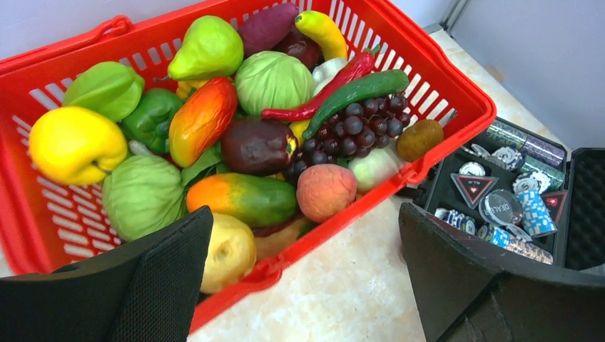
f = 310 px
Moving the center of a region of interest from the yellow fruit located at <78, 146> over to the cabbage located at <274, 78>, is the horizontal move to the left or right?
Right.
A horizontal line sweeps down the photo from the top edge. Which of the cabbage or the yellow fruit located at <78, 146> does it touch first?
The cabbage.
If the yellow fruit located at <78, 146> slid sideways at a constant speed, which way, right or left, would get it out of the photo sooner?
Left.
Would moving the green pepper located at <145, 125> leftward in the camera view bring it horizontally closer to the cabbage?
No.
